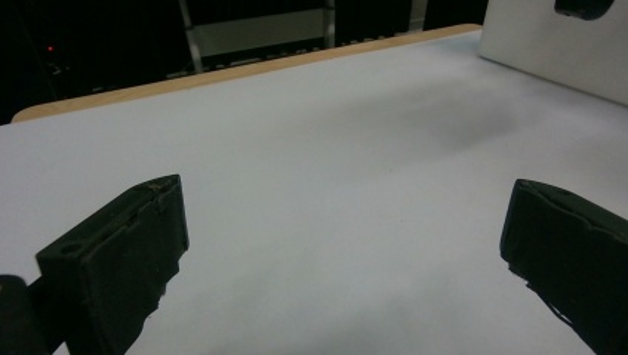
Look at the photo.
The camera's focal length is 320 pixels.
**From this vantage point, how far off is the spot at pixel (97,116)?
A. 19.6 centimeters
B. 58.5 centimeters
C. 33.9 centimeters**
C.

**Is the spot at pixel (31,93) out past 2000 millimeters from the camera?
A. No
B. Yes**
A.

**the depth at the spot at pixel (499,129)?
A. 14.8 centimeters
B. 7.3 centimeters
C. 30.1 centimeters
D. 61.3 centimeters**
C.

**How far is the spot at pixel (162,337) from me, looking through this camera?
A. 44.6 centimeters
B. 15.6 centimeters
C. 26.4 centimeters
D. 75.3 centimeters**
B.

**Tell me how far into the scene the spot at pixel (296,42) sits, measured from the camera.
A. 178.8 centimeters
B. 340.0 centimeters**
A.

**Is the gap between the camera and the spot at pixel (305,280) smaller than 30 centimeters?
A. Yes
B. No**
A.

